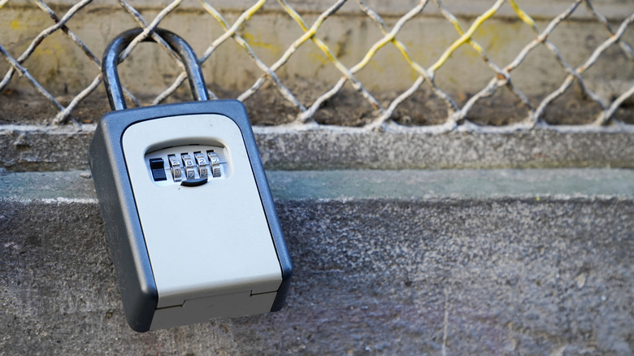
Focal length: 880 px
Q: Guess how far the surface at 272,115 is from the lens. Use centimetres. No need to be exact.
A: It's 64 cm away.
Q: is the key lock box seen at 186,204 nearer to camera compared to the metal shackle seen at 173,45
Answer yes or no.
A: yes
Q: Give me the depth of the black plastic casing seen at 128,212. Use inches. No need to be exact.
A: Approximately 18 in.
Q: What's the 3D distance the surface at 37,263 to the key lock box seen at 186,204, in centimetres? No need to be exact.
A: 12 cm or so.
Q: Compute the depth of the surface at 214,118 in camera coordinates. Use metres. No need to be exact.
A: Somewhere near 0.50 m.
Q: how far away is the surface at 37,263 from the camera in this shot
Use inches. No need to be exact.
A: The camera is 21 in from the surface at 37,263.
